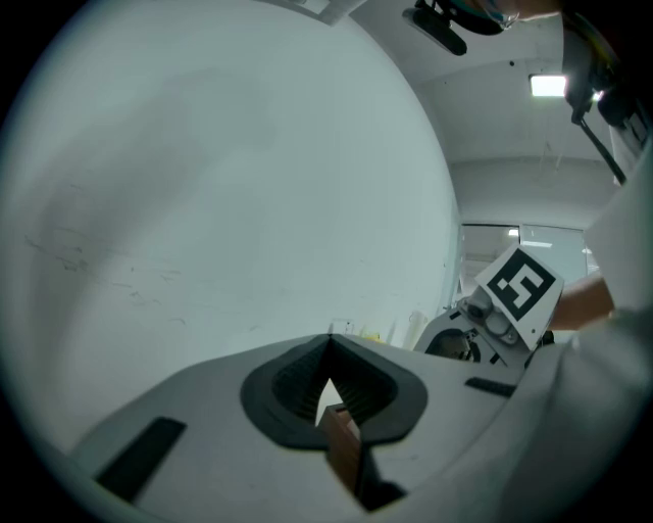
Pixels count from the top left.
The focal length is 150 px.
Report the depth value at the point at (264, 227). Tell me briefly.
Estimated at 26.3 cm.
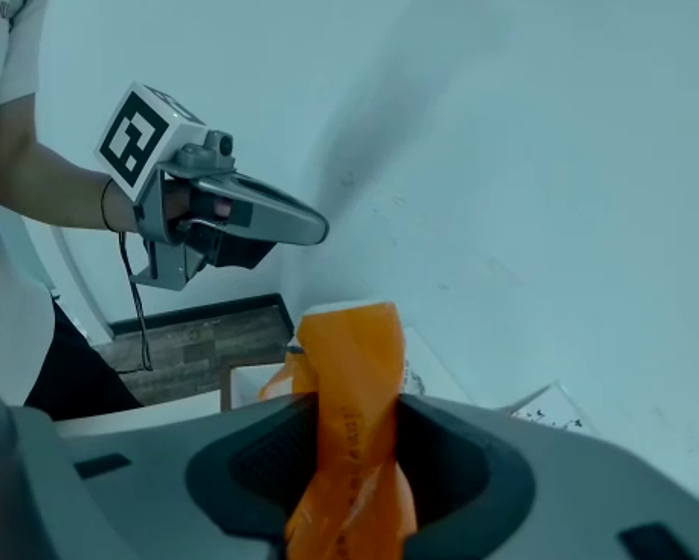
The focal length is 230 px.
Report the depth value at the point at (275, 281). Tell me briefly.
Estimated at 117.8 cm.
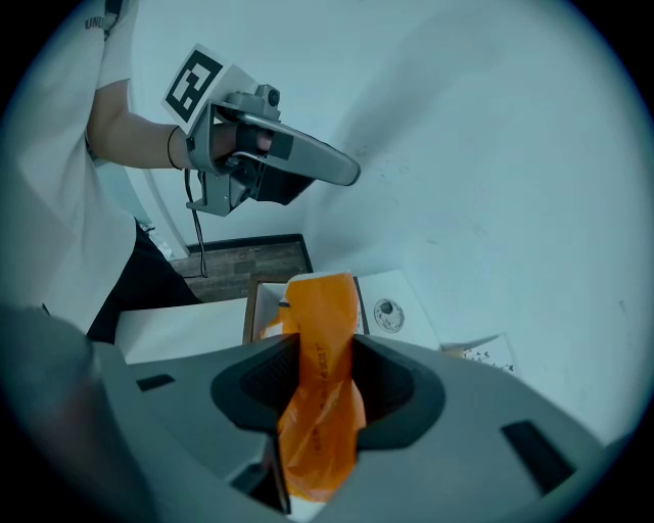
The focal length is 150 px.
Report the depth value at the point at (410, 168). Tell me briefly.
Estimated at 27.9 cm.
